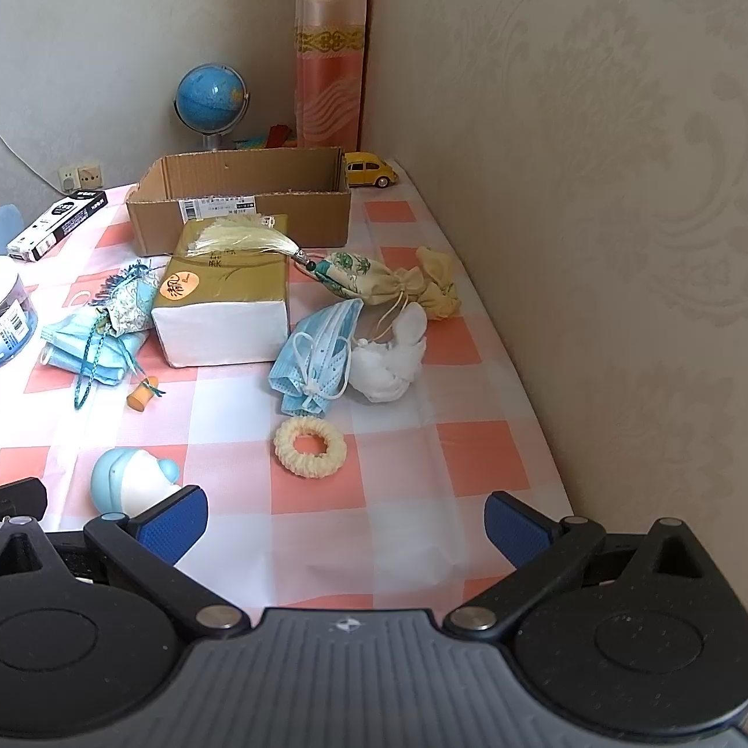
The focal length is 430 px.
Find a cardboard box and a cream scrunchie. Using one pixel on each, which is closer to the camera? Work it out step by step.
Cardboard box: pixel (299, 182), depth ≈ 48.5 cm
Cream scrunchie: pixel (303, 464), depth ≈ 25.1 cm
Depths: 25.1 < 48.5
Closer: cream scrunchie
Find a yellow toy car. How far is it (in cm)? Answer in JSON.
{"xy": [367, 169], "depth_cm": 51.9}
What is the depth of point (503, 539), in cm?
11.7
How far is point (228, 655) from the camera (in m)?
0.05
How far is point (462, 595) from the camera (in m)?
0.22
